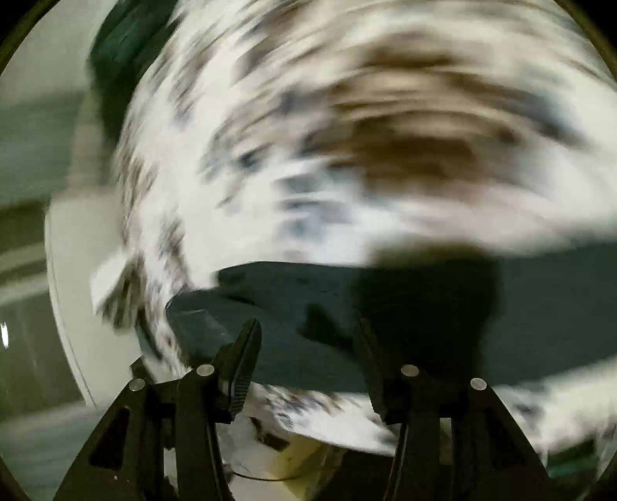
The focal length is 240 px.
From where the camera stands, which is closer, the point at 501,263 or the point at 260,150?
the point at 501,263

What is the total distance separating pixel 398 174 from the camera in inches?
3.54

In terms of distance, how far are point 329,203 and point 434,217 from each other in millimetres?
50

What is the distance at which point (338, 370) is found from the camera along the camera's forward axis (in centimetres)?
14.8

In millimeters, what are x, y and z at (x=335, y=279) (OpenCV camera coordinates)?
(14, 15, 126)

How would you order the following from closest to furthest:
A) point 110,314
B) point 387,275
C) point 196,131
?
1. point 387,275
2. point 196,131
3. point 110,314

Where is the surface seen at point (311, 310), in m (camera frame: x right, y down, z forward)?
(0.002, 0.036, 0.142)

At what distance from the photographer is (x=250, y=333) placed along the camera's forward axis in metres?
0.099

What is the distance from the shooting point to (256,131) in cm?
13.4

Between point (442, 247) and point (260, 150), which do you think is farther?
point (260, 150)

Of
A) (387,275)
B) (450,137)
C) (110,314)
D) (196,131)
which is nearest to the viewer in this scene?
(450,137)

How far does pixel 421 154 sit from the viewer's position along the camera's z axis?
0.267ft

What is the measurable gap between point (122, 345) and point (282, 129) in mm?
1048

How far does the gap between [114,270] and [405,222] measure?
923 millimetres

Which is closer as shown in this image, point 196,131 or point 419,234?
point 419,234

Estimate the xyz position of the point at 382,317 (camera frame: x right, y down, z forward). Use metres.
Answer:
(0.038, 0.034, 0.114)

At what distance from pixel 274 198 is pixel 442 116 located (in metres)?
0.097

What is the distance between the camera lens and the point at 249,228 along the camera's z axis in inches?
6.07

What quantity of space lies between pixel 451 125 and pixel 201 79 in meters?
0.210

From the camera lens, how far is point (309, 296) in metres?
0.140

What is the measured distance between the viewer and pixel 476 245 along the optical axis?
7.8 centimetres

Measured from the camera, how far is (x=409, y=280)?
10.1 cm

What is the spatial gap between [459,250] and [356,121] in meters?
0.070
